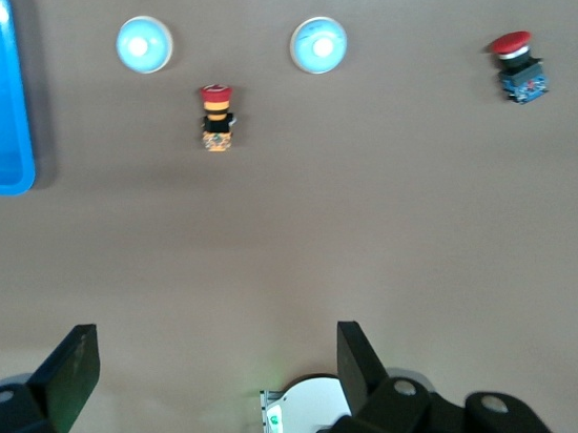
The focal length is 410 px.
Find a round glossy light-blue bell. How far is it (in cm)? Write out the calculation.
Position in the image: (144, 44)
Edges: (145, 16), (145, 73)
Size in the image = 73 − 16 = 57 px
Physical size ≈ 6.2 cm
Depth = focal length × physical size / size in the image = 410 × 6.2 / 57 = 44.6 cm
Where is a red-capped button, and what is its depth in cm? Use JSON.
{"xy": [513, 41], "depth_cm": 45.6}
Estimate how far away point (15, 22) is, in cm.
48.2
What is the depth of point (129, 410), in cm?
71.8
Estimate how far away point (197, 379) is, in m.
0.686
